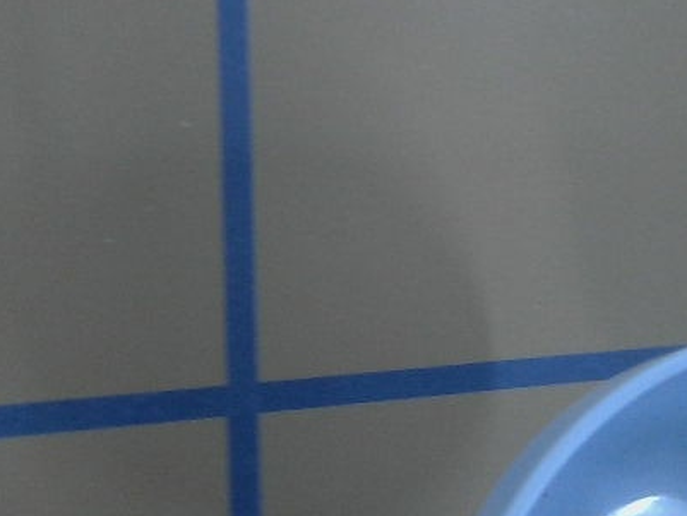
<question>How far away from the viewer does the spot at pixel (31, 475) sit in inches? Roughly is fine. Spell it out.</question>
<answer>Ten inches</answer>
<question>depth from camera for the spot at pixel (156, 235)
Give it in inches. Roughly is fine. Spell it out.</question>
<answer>Ten inches</answer>
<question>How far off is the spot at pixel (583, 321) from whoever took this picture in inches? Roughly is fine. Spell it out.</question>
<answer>Eleven inches</answer>
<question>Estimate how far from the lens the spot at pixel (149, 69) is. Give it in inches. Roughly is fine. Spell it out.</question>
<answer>Ten inches</answer>
